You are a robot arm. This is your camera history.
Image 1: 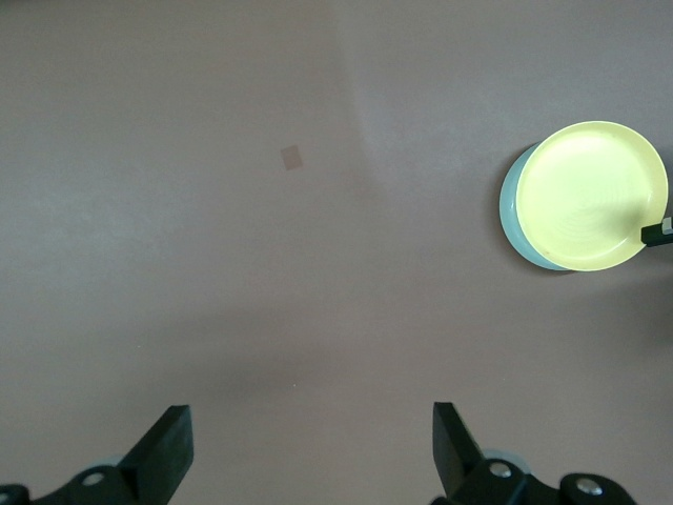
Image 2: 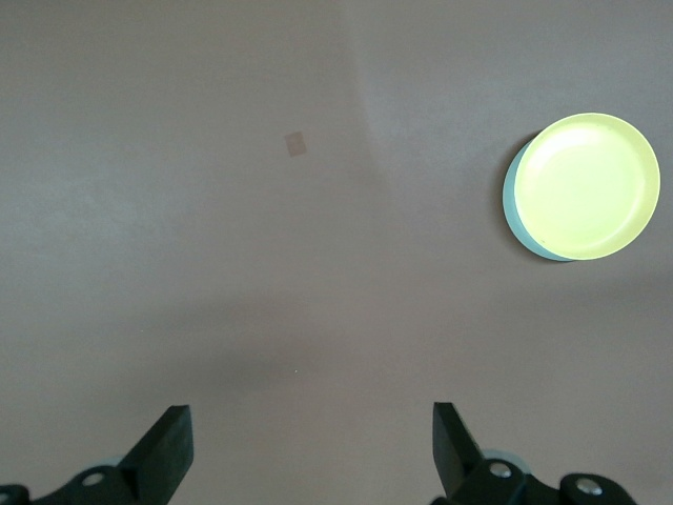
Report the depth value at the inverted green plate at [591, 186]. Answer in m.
0.526
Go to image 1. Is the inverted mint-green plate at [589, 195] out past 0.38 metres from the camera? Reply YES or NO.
YES
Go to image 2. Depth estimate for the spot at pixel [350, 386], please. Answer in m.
0.587
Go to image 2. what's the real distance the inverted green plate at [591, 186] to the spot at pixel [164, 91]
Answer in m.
0.576
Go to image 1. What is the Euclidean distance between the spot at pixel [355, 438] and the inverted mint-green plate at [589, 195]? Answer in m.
0.460
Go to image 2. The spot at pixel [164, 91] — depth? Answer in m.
0.540
